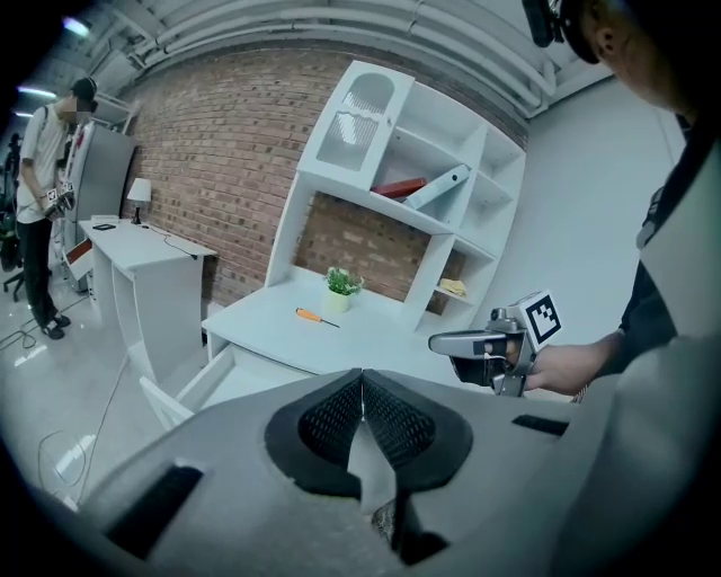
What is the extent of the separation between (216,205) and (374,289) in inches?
46.30

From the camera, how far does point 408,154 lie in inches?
28.13

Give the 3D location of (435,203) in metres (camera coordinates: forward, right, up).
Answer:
(0.825, 0.407, 0.447)

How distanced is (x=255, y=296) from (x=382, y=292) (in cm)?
70.5

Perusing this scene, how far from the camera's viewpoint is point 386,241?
96.8 centimetres

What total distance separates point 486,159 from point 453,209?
0.56 m

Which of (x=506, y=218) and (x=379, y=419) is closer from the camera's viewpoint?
(x=379, y=419)

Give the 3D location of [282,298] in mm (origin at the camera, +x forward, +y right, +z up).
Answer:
(672, -325, -51)

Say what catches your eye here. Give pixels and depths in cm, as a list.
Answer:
- orange-handled screwdriver (316, 318): 59.9 cm

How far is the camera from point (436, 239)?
819mm

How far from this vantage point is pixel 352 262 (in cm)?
99.1

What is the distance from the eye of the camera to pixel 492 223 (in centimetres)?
76.6

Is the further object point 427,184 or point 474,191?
point 474,191

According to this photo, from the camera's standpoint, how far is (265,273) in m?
0.99

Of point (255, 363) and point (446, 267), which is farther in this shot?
point (446, 267)

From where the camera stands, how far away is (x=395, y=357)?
553 mm

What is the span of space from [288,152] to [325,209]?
1.399 ft

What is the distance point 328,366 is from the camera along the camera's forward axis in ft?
1.34
